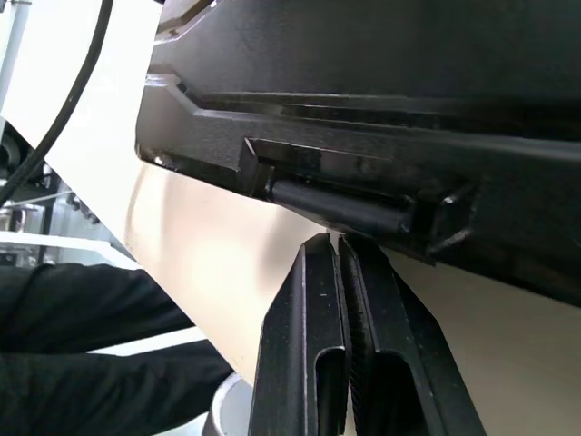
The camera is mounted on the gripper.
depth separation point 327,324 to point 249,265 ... 60 mm
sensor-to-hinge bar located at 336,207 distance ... 68 mm
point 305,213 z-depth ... 73 mm
